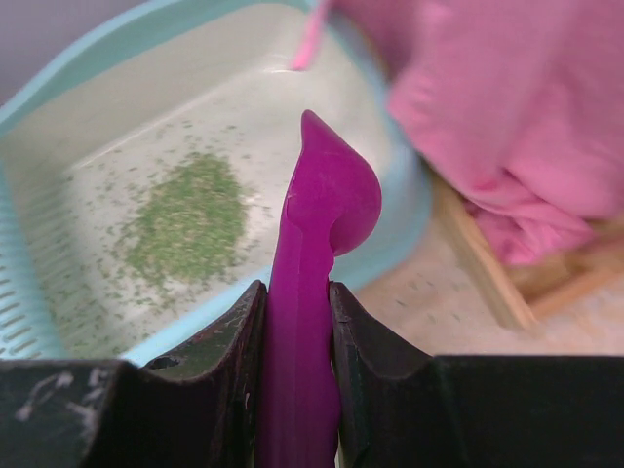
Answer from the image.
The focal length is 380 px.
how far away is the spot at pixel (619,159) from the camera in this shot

12.1 in

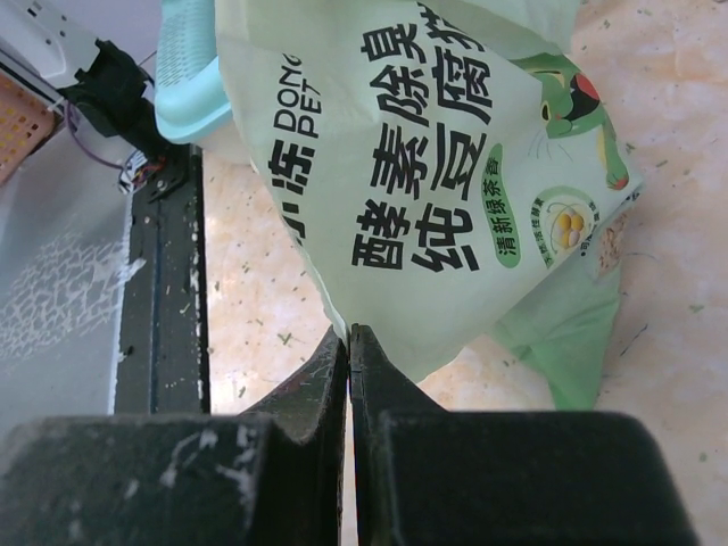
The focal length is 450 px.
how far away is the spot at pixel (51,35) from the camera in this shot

18.3 in

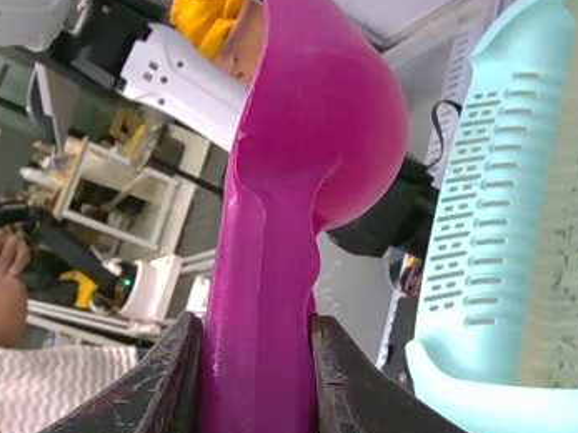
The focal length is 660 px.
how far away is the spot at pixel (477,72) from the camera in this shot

18.7 in

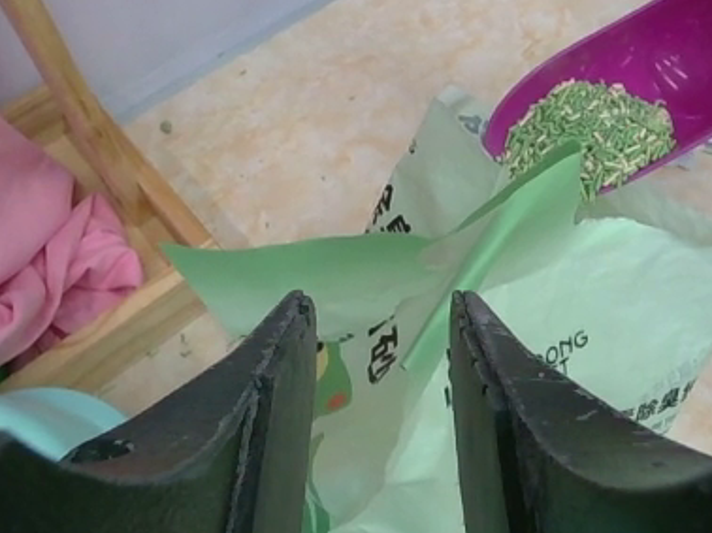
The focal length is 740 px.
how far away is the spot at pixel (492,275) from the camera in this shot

9.5 in

